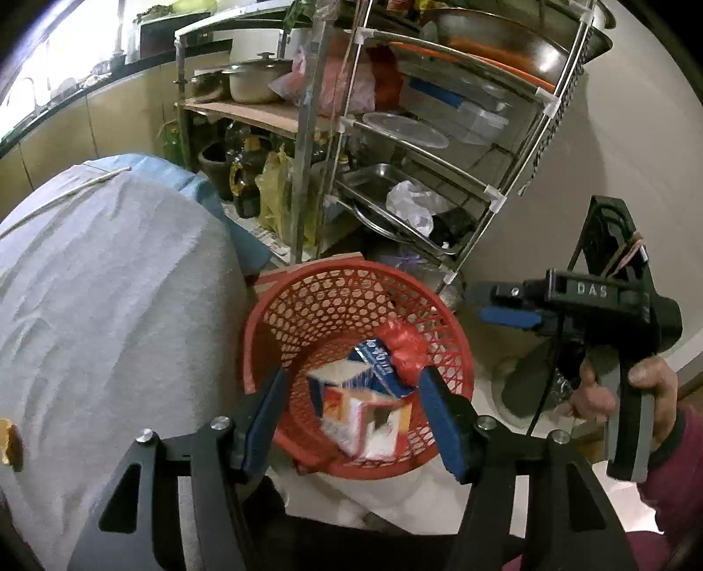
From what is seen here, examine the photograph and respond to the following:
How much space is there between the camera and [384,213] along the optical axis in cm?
49.8

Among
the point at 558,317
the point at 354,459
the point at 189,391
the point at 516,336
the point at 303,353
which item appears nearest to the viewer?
the point at 189,391

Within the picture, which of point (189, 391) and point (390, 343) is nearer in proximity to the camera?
point (189, 391)

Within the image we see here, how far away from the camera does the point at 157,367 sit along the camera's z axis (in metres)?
0.156

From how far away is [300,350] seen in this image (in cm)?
37.7

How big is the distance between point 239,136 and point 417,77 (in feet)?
2.198

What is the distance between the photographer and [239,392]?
0.203 meters

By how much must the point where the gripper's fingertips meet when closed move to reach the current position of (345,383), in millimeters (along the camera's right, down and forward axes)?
(-5, 58, 168)

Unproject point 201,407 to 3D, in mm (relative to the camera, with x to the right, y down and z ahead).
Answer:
(-100, 71, 152)

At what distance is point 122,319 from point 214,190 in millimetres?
214

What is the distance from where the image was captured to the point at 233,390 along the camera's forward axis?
19.1cm

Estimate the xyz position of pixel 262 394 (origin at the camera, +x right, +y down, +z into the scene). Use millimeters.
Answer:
(-33, 35, 95)

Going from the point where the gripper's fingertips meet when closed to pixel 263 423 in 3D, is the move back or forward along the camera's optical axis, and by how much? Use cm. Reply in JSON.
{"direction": "back", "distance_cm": 4.9}

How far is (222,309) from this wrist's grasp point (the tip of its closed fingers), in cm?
13.3

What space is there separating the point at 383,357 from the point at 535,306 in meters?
0.212

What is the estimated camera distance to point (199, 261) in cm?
21.2

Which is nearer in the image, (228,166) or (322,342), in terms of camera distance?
(322,342)

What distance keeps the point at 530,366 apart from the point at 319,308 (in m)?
0.811

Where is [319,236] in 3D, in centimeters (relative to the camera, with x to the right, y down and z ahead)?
(-8.0, -16.8, 68.5)

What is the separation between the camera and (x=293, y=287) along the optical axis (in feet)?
1.006

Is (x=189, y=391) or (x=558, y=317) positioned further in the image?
(x=558, y=317)

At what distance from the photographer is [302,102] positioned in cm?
39.3

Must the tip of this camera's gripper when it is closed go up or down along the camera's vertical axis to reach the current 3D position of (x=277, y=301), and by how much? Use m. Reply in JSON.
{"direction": "up", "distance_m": 0.035}

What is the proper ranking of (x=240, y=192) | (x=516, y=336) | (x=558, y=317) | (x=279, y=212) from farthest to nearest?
(x=516, y=336)
(x=240, y=192)
(x=279, y=212)
(x=558, y=317)

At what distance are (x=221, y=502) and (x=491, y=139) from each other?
74.5cm

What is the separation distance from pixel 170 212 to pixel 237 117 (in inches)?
17.87

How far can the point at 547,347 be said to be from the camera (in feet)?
2.417
